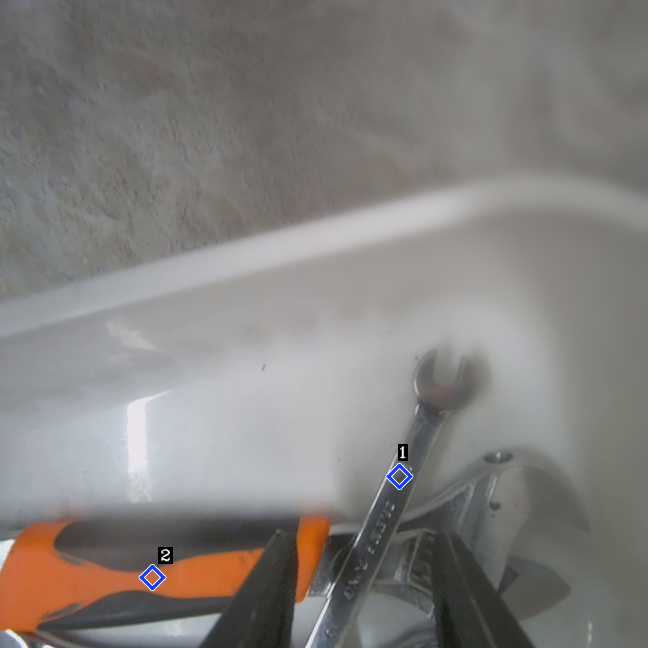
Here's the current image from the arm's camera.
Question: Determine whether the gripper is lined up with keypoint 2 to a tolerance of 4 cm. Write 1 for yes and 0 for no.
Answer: 0

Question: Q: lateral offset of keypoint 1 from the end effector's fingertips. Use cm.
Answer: 1.0 cm to the right

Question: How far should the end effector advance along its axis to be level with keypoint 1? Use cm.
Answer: 2.6 cm

